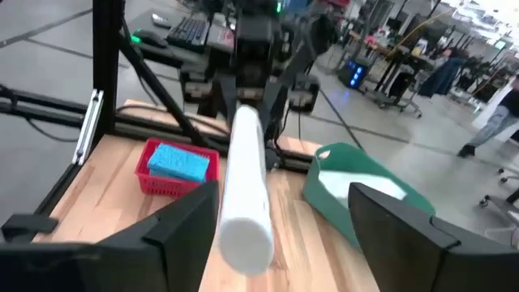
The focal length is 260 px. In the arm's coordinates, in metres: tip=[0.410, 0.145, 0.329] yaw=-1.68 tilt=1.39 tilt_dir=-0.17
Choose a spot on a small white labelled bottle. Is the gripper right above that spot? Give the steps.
Small white labelled bottle: at (246, 238)
Where the gripper would land: (269, 225)
Gap right in the image ~ -0.009 m
Gap up in the image ~ -0.004 m
Image right, in the arm's axes = (cos(yaw), sin(yaw)) = (cos(-1.68), sin(-1.68)) = (-0.109, -0.994)
Image up, in the arm's axes = (-sin(yaw), cos(yaw)) = (0.994, -0.109)
Move = gap right * image right + gap up * image up = -0.009 * (-0.109, -0.994) + (-0.004) * (0.994, -0.109) = (-0.003, 0.009) m
New position = tip + move = (0.410, 0.145) + (-0.003, 0.009) = (0.407, 0.154) m
Length of the move = sqrt((-0.003)**2 + 0.009**2) = 0.009 m
Lined up (within 0.02 m)? 0.009 < 0.02, so yes
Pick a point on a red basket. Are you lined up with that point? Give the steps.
Red basket: at (156, 185)
Where the gripper would land: (269, 225)
Gap right in the image ~ -0.120 m
Gap up in the image ~ 0.300 m
Image right, in the arm's axes = (cos(yaw), sin(yaw)) = (cos(-1.68), sin(-1.68)) = (-0.109, -0.994)
Image up, in the arm's axes = (-sin(yaw), cos(yaw)) = (0.994, -0.109)
Move = gap right * image right + gap up * image up = -0.120 * (-0.109, -0.994) + 0.300 * (0.994, -0.109) = (0.311, 0.087) m
New position = tip + move = (0.410, 0.145) + (0.311, 0.087) = (0.721, 0.232) m
Length of the move = sqrt(0.311**2 + 0.087**2) = 0.323 m
Lined up (within 0.02 m)? 0.323 >= 0.02, so no
